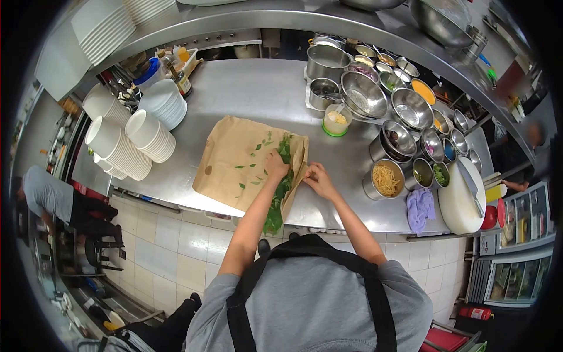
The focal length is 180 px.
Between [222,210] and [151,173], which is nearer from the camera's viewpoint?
[222,210]

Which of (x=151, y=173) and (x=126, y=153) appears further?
(x=151, y=173)

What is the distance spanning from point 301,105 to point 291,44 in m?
0.99

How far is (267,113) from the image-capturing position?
707mm

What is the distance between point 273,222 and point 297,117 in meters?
0.42

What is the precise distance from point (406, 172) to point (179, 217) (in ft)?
5.78

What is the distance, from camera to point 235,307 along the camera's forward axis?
0.20 m

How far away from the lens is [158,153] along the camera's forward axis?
0.57 meters

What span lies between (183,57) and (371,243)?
1.19 meters

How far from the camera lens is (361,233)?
0.43m

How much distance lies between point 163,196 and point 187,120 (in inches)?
14.65

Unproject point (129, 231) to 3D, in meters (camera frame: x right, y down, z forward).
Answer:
(-1.809, 0.601, 1.400)

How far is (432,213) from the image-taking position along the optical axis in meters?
0.58

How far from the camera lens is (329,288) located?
208 mm

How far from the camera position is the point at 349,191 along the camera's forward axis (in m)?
0.68

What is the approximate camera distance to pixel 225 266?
301mm

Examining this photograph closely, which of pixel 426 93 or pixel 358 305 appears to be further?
pixel 426 93

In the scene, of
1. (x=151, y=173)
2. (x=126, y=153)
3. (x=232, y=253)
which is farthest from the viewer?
(x=151, y=173)

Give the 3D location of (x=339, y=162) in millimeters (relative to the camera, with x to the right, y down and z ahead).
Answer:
(200, -66, 675)

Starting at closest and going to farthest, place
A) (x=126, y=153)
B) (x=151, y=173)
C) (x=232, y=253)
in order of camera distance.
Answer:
(x=232, y=253)
(x=126, y=153)
(x=151, y=173)

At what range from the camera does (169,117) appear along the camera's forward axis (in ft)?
1.95

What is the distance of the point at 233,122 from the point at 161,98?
32.9 cm

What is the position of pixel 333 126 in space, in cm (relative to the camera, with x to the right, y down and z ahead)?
(17.5, -20.0, 64.7)
